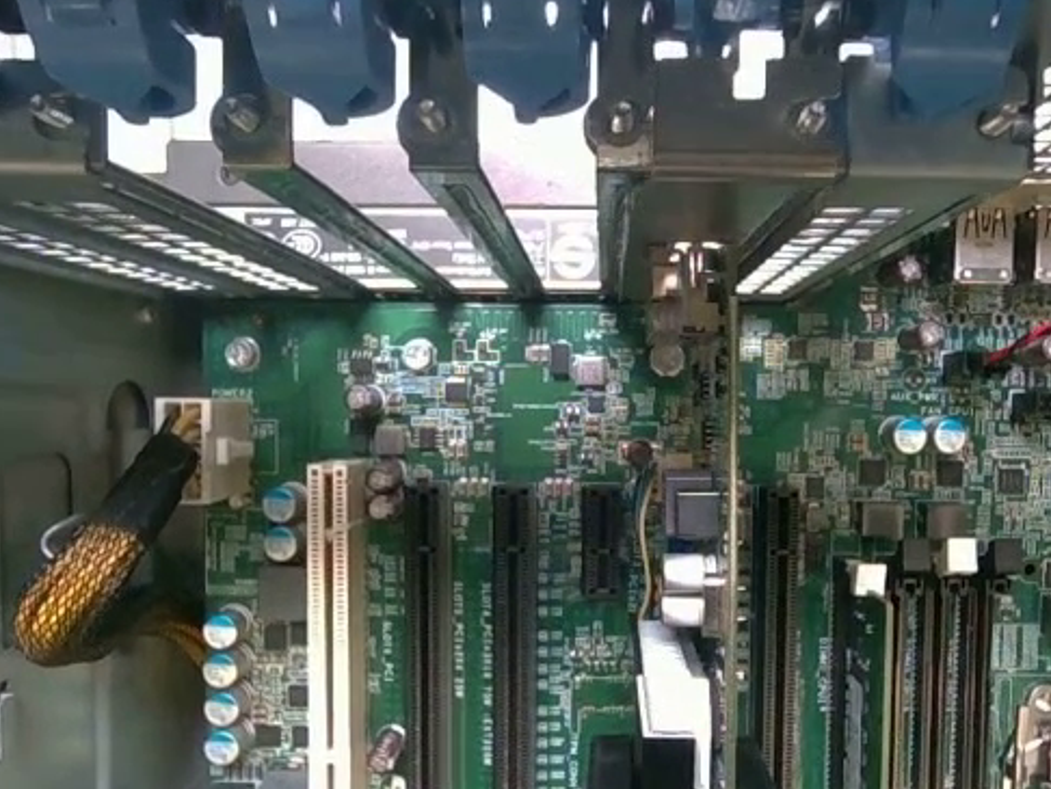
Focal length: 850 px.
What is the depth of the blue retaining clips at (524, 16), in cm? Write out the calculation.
Physical size ≈ 1.1 cm
Edges: (463, 21), (582, 13)
Apparent size = √((582 - 463)² + (21 - 13)²) = 119 px
Depth = focal length × physical size / apparent size = 850 × 1.1 / 119 = 7.9 cm
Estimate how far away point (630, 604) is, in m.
0.204
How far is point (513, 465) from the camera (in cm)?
20.3
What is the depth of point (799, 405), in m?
0.202
